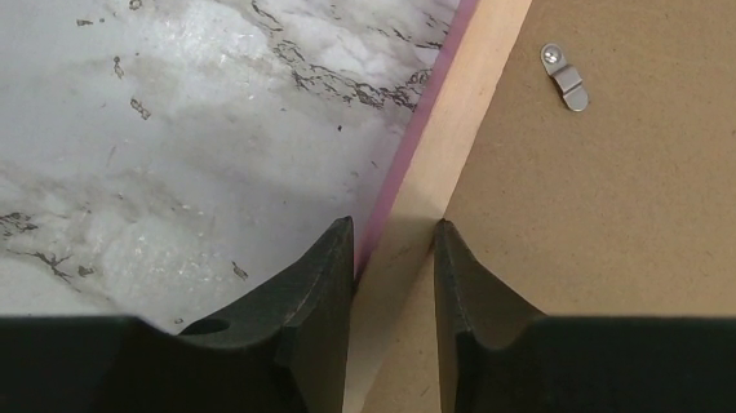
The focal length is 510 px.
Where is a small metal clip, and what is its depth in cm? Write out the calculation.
Pixel: (561, 71)
Opposite edges: (546, 44), (584, 109)
Apparent size = sqrt((584 - 546)**2 + (109 - 44)**2) = 75 px
True size ~ 2.4 cm
Depth = focal length * true size / apparent size = 510 * 2.4 / 75 = 16.3 cm
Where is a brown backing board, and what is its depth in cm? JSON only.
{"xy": [673, 199], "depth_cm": 17.4}
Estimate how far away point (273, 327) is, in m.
0.074
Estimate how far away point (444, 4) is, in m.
0.159
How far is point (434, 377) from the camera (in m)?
0.156
